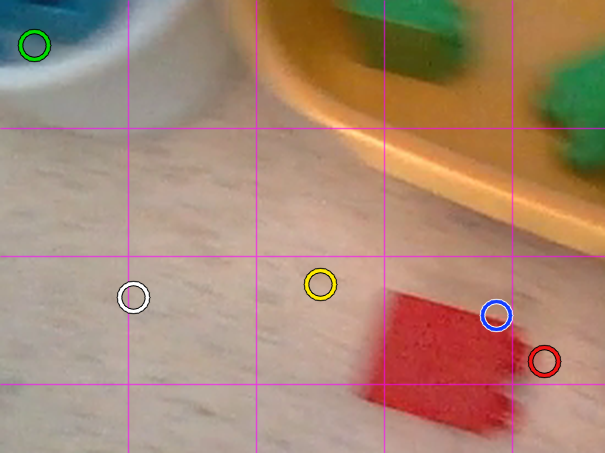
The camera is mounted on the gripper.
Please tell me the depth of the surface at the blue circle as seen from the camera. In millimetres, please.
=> Roughly 244 mm.
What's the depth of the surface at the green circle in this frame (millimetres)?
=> About 297 mm from the camera.
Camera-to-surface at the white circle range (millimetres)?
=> It's roughly 272 mm from the lens.
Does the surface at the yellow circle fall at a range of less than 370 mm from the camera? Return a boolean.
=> True
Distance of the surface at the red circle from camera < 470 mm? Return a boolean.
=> True
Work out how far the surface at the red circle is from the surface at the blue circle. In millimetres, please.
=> About 19 mm, straight-line.
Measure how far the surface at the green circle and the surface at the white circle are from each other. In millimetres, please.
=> About 90 mm, straight-line.
